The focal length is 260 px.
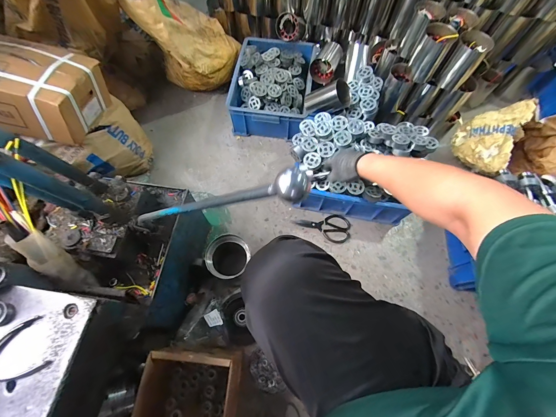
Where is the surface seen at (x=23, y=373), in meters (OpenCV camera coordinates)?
(-0.339, 0.219, 0.347)

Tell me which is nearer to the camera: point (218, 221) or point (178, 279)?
point (178, 279)

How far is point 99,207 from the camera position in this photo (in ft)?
1.582

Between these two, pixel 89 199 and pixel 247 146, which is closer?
pixel 89 199

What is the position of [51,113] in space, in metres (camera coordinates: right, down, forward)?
(-0.583, -0.245, 0.673)

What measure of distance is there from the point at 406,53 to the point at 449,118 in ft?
0.953

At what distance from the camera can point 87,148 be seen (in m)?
0.811

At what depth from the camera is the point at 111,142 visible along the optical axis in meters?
0.849

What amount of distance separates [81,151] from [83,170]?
0.192 feet

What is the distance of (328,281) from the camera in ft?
1.158

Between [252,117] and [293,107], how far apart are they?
6.67 inches

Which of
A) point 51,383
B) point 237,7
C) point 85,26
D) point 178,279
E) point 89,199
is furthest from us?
point 237,7

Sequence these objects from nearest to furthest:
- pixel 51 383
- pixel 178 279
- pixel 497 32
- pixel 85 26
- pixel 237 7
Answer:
pixel 51 383 → pixel 178 279 → pixel 85 26 → pixel 497 32 → pixel 237 7

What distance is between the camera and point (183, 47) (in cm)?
89.0

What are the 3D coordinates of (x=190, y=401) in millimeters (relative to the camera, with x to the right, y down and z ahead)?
(-228, 503, 682)

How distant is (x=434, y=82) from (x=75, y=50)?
1159mm

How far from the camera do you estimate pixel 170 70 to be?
43.96 inches

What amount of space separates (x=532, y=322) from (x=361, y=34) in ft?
4.155

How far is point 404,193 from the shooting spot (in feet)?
1.481

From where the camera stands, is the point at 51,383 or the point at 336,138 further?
the point at 336,138

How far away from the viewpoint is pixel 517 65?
1077 millimetres

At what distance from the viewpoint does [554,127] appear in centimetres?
91.5

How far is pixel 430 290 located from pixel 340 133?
57.9 cm
